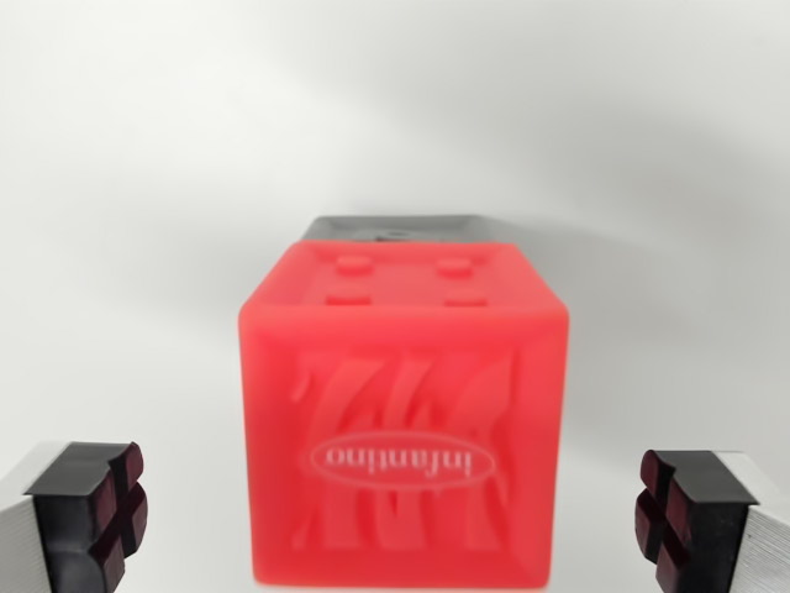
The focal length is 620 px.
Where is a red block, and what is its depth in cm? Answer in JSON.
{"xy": [404, 363], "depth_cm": 10.5}
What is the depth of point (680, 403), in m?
0.222
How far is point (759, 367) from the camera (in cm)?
21.8
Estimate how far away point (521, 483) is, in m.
0.110
